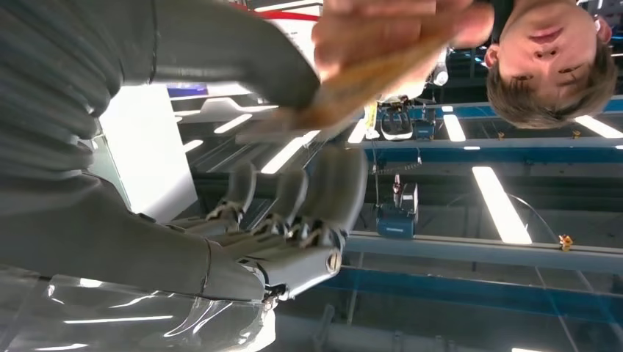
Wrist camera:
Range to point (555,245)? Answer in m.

2.1 metres.

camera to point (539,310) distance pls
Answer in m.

1.9 metres.

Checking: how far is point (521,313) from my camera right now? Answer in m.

1.9 metres.

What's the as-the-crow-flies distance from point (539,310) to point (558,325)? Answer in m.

0.1 metres.

